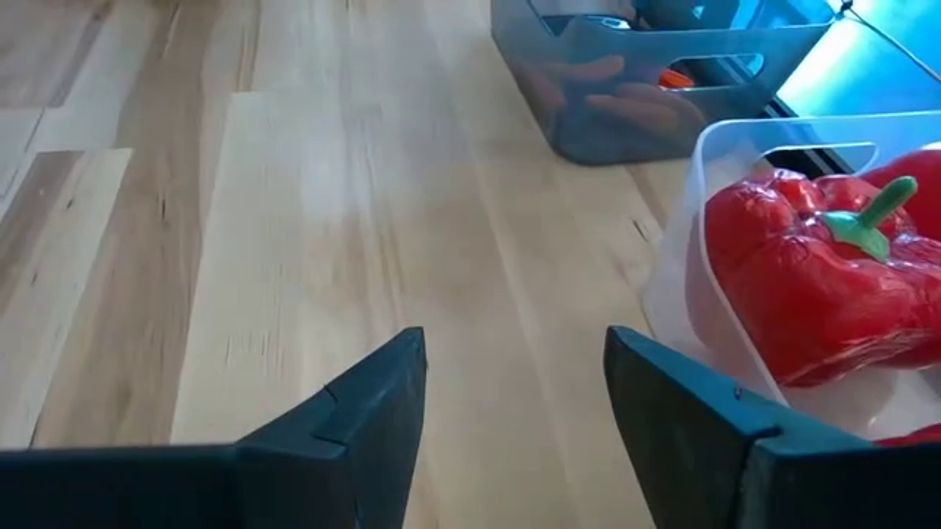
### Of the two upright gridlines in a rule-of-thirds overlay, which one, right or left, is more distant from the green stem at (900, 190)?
Left

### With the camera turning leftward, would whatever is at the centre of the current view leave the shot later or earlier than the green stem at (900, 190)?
Later

